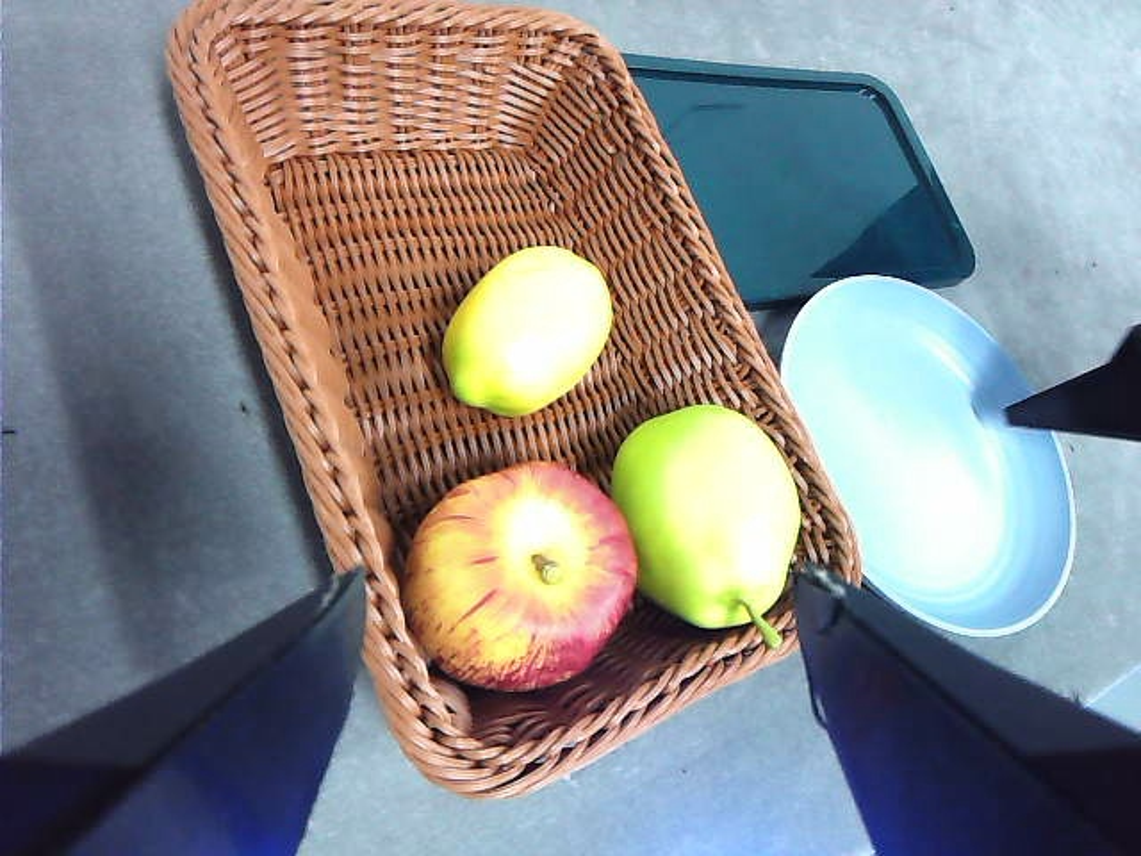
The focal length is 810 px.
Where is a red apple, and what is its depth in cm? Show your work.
Location: (519, 575)
Endpoints: (486, 475), (555, 683)
Span in pixels = √((555 − 486)² + (683 − 475)²) = 219 px
Actual span ≈ 6.7 cm
Distance from the camera = focal length × actual span ÷ span in pixels = 810 × 6.7 ÷ 219 = 24.8 cm
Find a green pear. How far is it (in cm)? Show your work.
Location: (708, 509)
Endpoints: (684, 619), (723, 407)
Span in pixels = √((723 − 684)² + (619 − 407)²) = 216 px
Actual span ≈ 8.0 cm
Distance from the camera = focal length × actual span ÷ span in pixels = 810 × 8.0 ÷ 216 = 30.0 cm
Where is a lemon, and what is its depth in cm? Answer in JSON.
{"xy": [530, 329], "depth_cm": 29.8}
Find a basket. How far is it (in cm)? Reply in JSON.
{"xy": [270, 268], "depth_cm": 26.1}
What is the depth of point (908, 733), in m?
0.08
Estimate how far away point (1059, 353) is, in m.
0.55
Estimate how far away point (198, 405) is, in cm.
29.8
